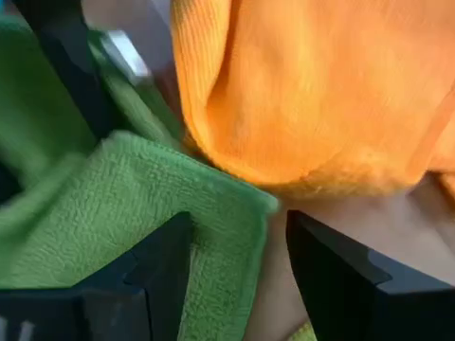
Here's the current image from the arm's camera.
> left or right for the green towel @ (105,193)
left
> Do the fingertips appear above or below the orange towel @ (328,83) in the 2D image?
below
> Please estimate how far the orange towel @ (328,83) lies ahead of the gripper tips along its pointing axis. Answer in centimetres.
2.6
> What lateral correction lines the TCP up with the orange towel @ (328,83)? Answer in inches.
1.4 right
